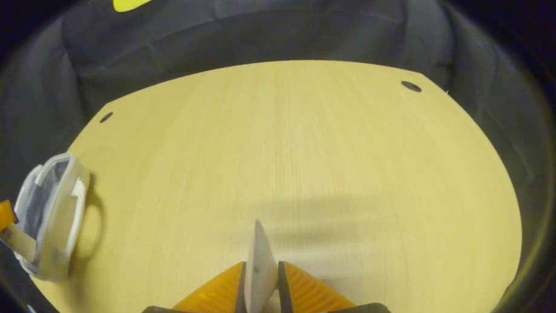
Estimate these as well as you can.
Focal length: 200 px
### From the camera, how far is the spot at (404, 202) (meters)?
Its depth is about 0.161 m.

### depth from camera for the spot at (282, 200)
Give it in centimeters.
Depth: 17.4 cm.

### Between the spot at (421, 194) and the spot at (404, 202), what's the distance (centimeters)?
About 3.0 cm, straight-line.

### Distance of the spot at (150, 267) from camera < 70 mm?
No.

